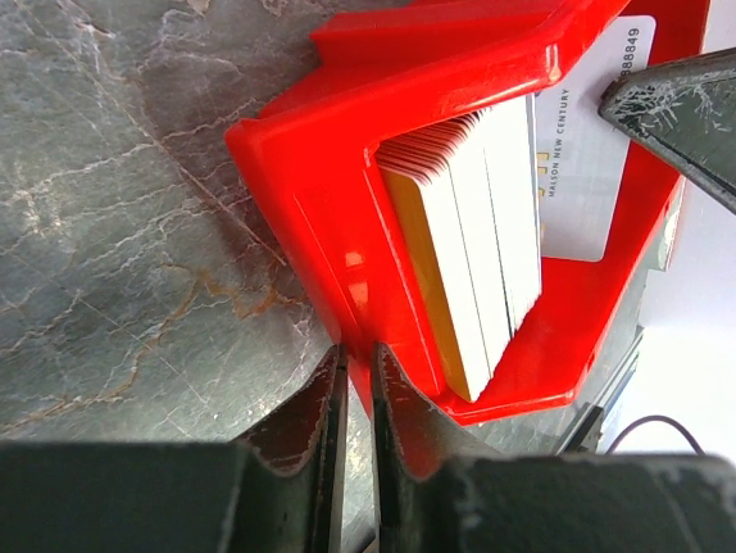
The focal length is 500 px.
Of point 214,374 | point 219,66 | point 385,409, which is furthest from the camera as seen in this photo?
point 214,374

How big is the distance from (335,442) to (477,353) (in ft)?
0.272

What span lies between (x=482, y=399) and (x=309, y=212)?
0.092 m

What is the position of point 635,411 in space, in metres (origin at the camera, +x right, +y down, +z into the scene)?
(0.422, 0.213, 0.785)

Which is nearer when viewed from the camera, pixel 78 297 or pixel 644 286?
pixel 78 297

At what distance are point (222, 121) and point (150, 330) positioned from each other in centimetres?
5.7

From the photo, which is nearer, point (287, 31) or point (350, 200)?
point (350, 200)

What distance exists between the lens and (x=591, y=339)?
17.0cm

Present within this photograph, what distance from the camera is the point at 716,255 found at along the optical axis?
2.080 ft

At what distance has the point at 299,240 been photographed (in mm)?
118

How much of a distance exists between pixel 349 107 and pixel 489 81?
0.027 metres

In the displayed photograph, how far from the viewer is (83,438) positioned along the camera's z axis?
0.121m

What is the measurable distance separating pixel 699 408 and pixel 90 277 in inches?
33.01

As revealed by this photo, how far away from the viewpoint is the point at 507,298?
0.530ft

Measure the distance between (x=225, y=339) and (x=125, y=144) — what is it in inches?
2.39

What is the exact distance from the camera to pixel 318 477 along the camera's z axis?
53 mm

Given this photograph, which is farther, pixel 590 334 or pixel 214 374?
pixel 590 334

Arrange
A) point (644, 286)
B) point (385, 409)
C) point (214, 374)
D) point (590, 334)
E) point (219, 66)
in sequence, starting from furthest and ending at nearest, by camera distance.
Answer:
point (644, 286) → point (590, 334) → point (214, 374) → point (219, 66) → point (385, 409)

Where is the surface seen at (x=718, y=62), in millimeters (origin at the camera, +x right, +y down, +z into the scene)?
(98, -60, 141)

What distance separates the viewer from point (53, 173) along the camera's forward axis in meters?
0.104

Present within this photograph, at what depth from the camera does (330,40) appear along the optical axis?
139 mm

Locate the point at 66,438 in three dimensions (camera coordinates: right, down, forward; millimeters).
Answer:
(-72, 39, 117)

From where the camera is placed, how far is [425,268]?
128 mm
